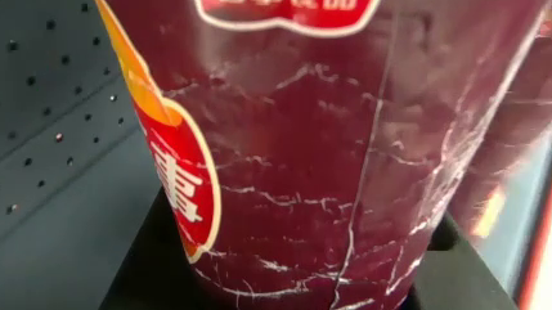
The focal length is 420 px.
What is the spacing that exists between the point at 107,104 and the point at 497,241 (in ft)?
0.965

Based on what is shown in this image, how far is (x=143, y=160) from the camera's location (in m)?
0.331

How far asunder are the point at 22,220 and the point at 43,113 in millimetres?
80

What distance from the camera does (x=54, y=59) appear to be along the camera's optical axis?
0.247 metres

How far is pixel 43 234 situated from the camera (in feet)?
0.922

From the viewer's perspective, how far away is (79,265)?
0.269m

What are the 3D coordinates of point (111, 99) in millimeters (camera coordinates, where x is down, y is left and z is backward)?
(-40, 120, -304)

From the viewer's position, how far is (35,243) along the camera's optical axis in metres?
0.276

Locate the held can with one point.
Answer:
(330, 99)

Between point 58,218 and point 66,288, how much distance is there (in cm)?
5.5

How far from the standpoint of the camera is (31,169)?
269 millimetres

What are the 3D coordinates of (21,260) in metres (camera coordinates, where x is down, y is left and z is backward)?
(0.068, 0.165, -0.268)

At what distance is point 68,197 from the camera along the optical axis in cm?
30.2

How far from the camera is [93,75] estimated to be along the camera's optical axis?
27.7 centimetres
